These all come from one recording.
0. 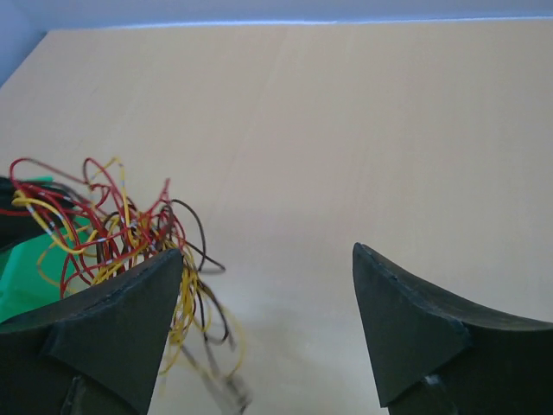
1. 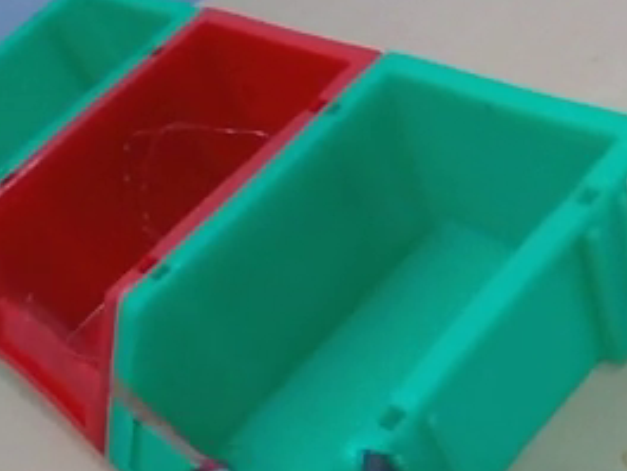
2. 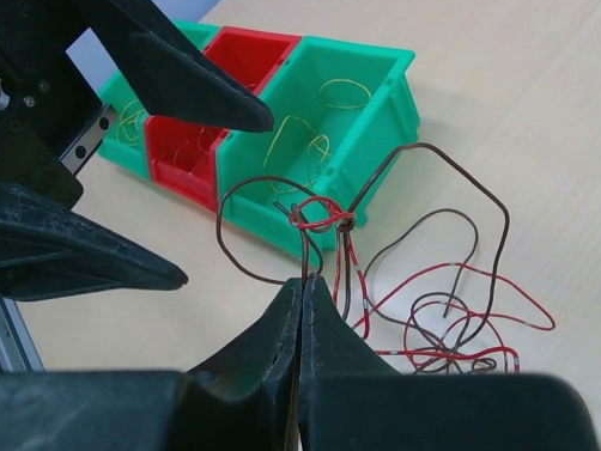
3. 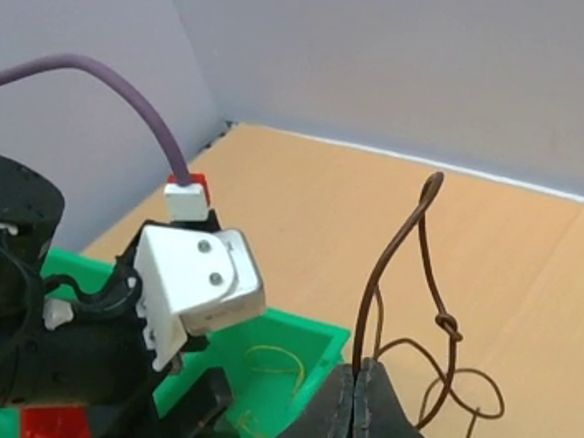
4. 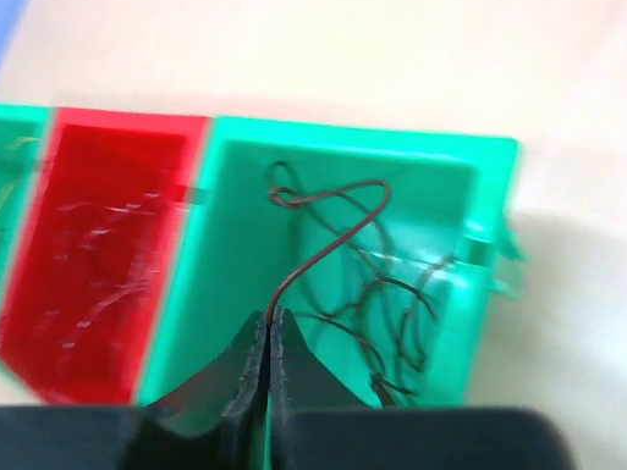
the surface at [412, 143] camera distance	164 mm
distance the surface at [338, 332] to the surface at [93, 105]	289 mm
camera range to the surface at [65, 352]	292 mm
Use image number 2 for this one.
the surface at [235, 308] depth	410 mm
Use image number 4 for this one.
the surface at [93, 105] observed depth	389 mm
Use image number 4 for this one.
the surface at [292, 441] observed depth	32 mm
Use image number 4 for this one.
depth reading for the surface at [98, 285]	309 mm
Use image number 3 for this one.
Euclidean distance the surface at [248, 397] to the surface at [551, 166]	378 mm
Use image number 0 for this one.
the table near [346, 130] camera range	399 mm
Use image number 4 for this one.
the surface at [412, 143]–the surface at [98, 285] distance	236 mm
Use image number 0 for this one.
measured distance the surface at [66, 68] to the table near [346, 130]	523 mm
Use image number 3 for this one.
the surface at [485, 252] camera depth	618 mm
